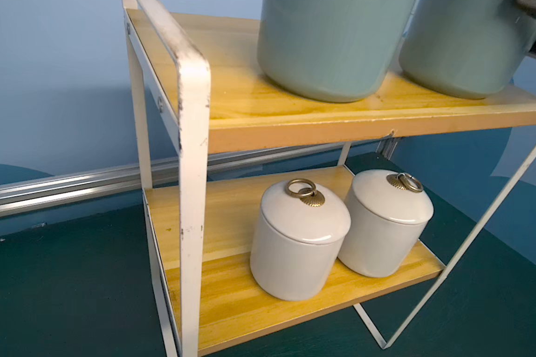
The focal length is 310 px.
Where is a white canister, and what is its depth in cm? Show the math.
Location: (302, 227)
Endpoints: (270, 293), (317, 185)
Apparent size = √((317 − 270)² + (293 − 185)²) = 118 px
Real size ≈ 9.5 cm
Distance = focal length × real size ÷ apparent size = 310 × 9.5 ÷ 118 = 25.0 cm
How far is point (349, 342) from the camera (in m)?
0.419
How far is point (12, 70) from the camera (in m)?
0.386
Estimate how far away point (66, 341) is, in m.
0.365
